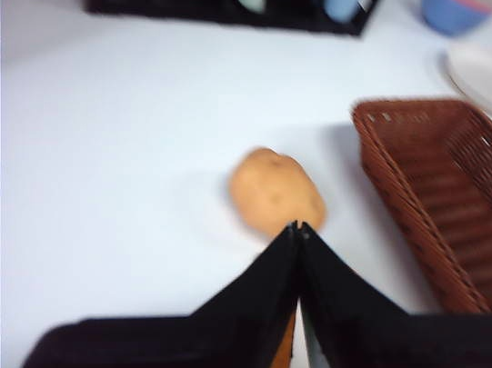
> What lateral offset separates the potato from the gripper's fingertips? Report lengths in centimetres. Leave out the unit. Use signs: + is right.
-1.8
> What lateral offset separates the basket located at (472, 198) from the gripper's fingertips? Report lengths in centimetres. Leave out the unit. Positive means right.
+18.9
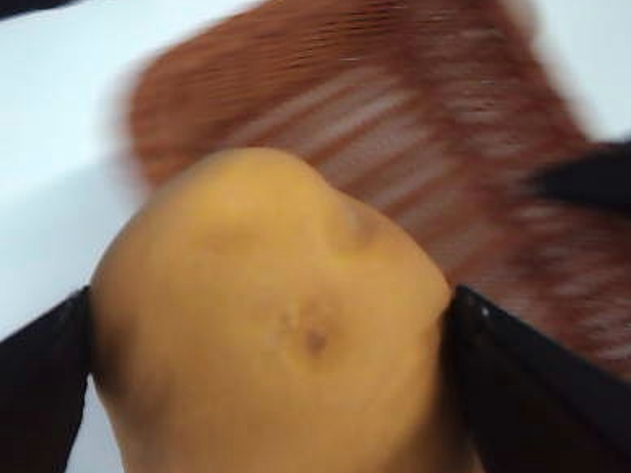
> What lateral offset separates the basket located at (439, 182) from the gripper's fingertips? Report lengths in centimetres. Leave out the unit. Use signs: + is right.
+9.7
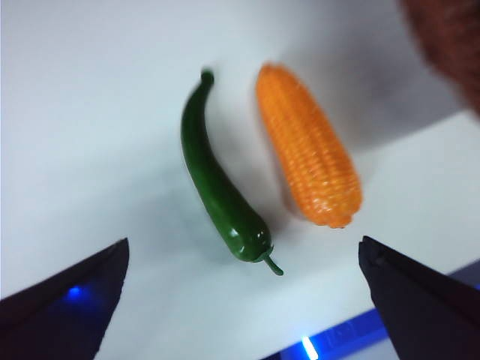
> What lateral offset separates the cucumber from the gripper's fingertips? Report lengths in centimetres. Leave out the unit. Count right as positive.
-1.9
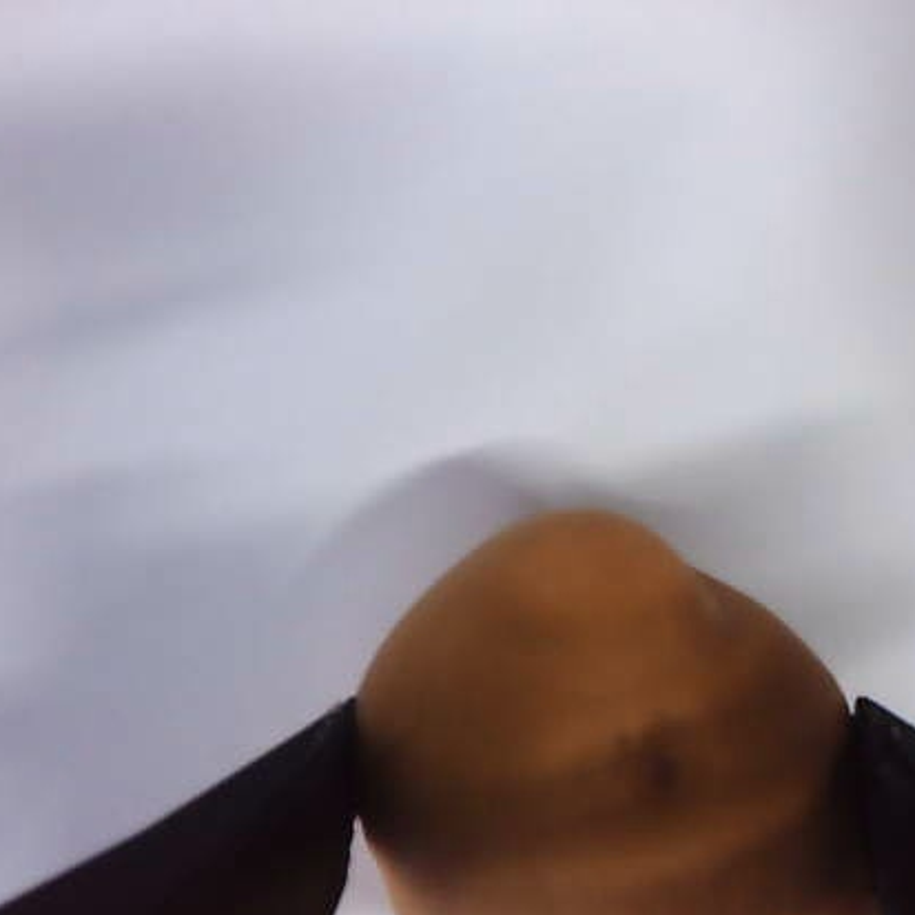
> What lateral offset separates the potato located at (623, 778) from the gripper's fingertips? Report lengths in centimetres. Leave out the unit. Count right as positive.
+0.2
